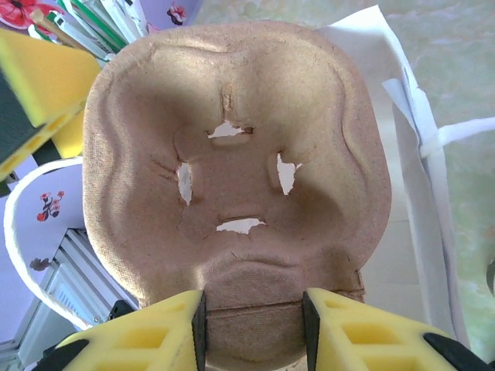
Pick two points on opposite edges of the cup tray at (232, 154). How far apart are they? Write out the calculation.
Actual size ~ 9.7 cm
Edges: (83, 195), (390, 195)
Size in the image = 390 - 83 = 307 px
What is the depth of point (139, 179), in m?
0.099
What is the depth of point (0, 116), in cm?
10.6
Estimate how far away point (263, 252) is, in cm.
9.5
